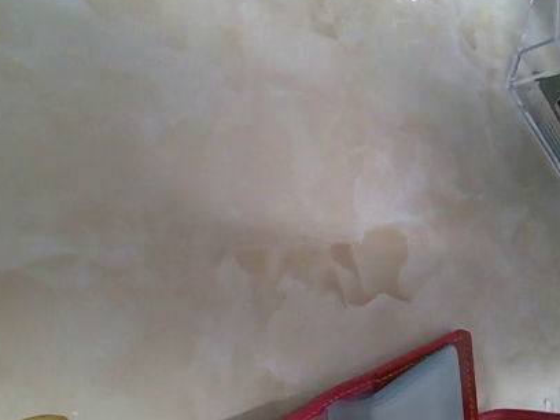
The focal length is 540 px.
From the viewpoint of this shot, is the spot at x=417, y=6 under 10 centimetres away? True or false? False
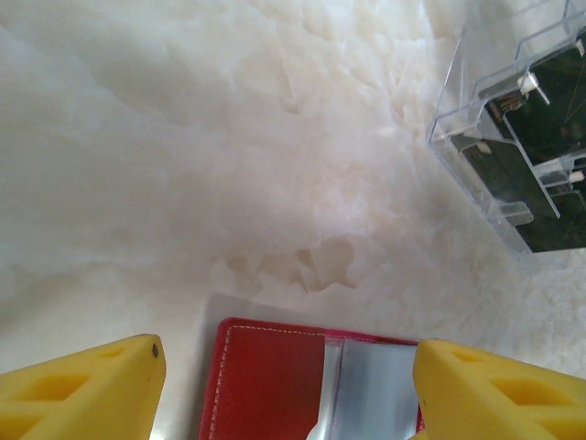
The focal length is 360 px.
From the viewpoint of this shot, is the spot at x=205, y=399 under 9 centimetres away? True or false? False
